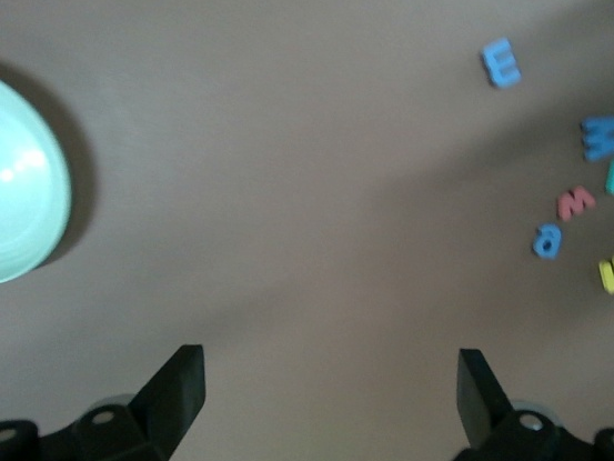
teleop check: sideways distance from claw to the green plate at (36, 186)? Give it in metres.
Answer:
0.279 metres to the left
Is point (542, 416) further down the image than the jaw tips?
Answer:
yes
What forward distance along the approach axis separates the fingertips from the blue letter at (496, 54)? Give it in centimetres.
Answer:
23.7 centimetres
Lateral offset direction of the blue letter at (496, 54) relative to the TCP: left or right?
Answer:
right
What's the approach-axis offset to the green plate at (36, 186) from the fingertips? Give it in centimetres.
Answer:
22.3 centimetres
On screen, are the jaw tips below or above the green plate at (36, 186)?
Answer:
below
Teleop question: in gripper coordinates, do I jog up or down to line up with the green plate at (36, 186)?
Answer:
up
